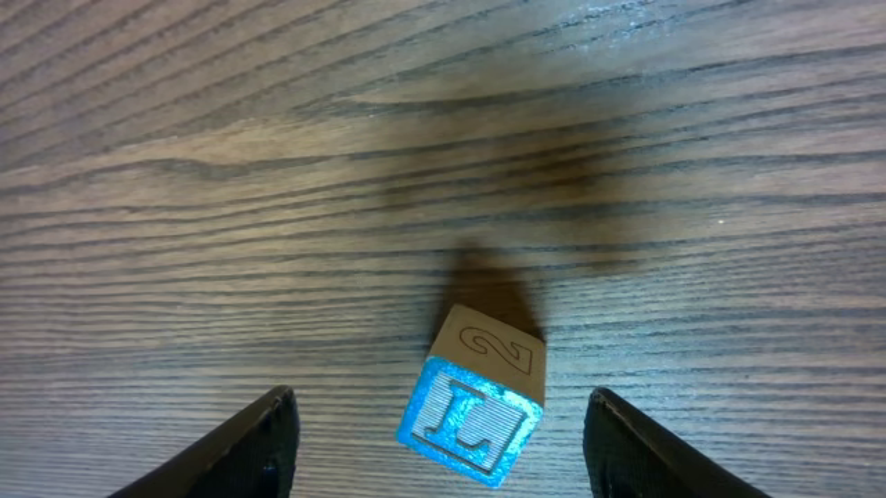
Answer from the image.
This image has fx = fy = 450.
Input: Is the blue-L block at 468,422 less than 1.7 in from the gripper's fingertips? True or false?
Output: true
